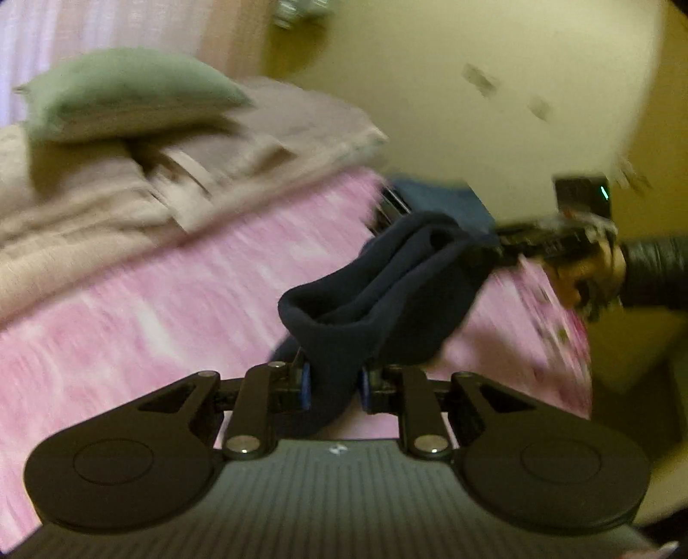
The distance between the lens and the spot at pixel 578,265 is 11.1 inches.
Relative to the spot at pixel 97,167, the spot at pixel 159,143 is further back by 3.5 inches.
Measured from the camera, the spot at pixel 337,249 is 23.9 inches away.
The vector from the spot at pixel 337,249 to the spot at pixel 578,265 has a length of 16.8 inches.
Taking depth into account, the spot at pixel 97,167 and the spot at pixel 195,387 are 16.2 inches apart.
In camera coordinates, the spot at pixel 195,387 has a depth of 3.3 inches.
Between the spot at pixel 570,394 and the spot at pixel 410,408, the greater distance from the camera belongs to the spot at pixel 570,394.
